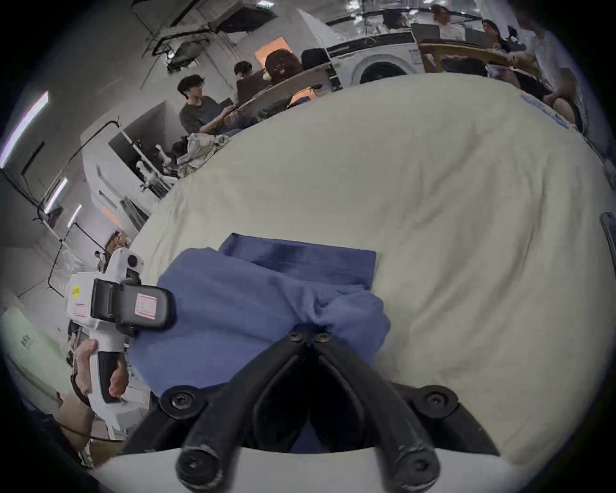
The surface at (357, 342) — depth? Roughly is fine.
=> around 88 mm
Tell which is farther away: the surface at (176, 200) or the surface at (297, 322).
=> the surface at (176, 200)
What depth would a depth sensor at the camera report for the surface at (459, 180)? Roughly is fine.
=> around 120 mm
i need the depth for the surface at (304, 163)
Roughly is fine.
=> around 246 mm
